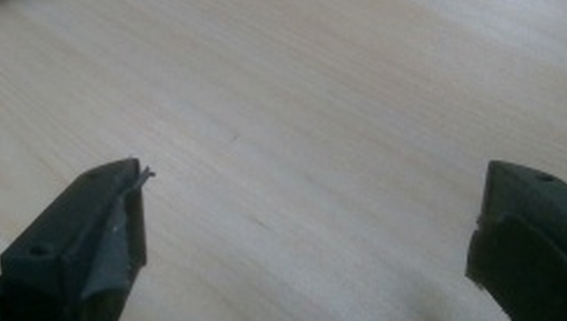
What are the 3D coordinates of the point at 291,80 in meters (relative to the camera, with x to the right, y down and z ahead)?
(0.002, -0.025, 0.160)

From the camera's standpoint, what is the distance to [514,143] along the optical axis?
0.147 meters

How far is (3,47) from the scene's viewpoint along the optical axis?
170mm

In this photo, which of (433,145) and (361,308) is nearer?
(361,308)

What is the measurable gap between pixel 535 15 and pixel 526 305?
125mm

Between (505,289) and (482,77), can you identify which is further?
(482,77)

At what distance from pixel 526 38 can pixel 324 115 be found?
7.3 centimetres

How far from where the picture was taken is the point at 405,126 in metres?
0.151

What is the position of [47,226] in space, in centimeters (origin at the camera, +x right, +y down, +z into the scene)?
(-3.3, 0.9, 6.9)

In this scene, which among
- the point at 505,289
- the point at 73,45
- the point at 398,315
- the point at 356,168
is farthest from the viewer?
the point at 73,45

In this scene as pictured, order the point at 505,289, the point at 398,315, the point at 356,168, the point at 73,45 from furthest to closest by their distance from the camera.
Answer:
1. the point at 73,45
2. the point at 356,168
3. the point at 398,315
4. the point at 505,289

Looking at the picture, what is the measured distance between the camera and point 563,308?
0.073m

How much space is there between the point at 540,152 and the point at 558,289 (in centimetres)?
8.2

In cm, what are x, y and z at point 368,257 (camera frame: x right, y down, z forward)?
(2.2, 2.5, 13.1)

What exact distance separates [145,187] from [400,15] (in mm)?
103

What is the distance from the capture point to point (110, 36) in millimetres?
171

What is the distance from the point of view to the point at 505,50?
0.165 m

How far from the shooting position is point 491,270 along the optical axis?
91mm

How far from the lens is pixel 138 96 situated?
158mm

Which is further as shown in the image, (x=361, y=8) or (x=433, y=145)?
(x=361, y=8)

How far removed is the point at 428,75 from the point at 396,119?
0.067ft

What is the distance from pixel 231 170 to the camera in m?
0.144
